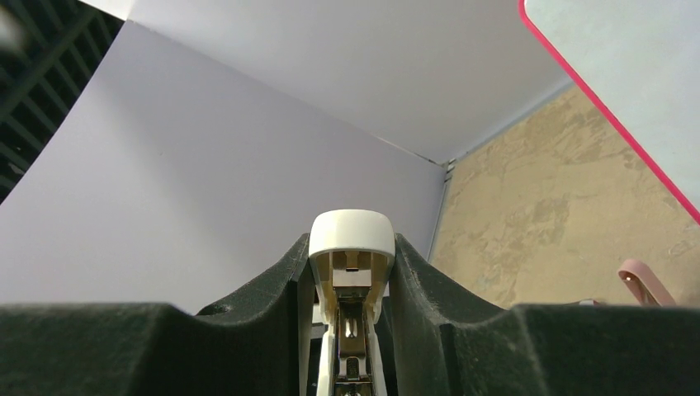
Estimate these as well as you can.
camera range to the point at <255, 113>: 93.6 centimeters
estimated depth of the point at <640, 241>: 39.6 centimeters
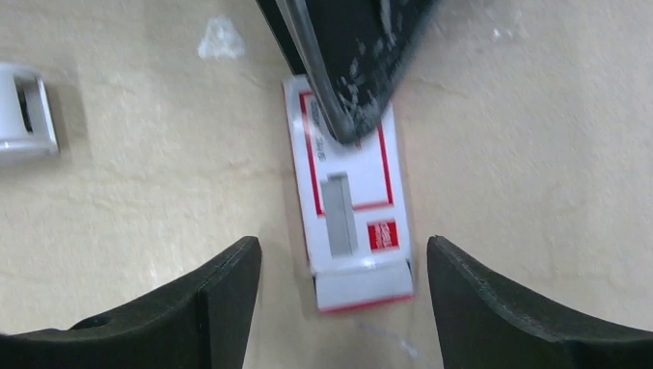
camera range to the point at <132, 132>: 15.8 centimeters
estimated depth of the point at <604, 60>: 16.3 centimeters
